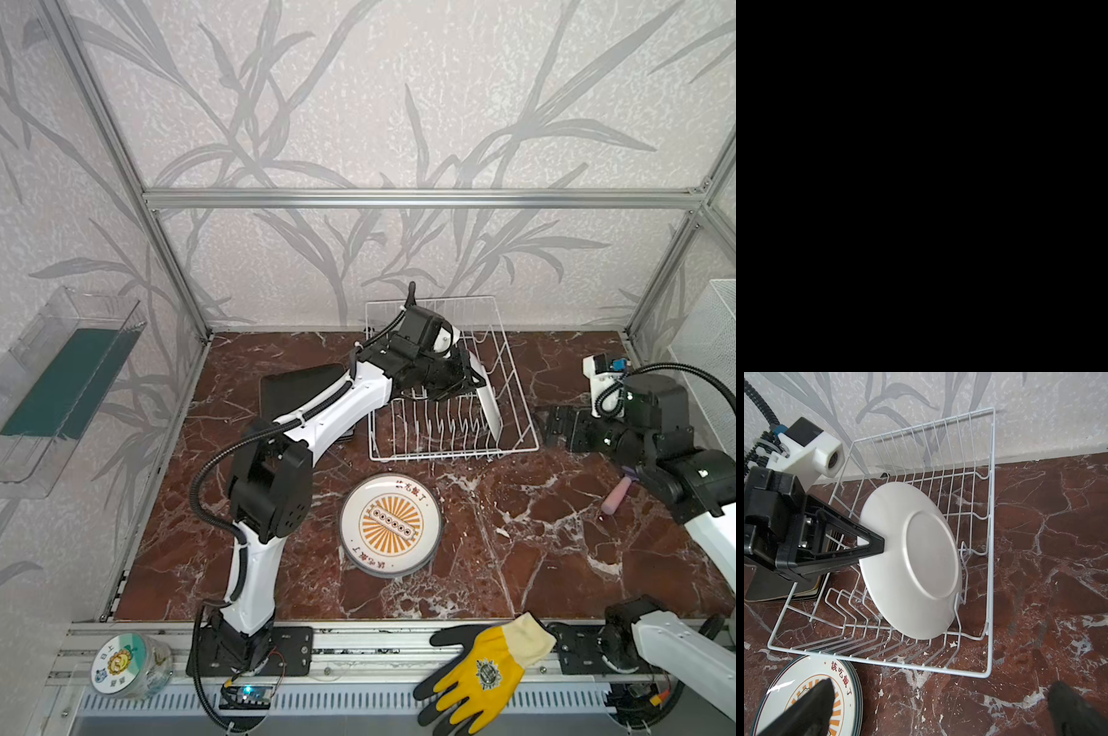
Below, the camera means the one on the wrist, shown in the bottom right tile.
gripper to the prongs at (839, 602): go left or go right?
Left

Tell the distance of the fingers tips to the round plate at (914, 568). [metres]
0.183 metres

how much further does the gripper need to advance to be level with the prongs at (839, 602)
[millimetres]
330 millimetres

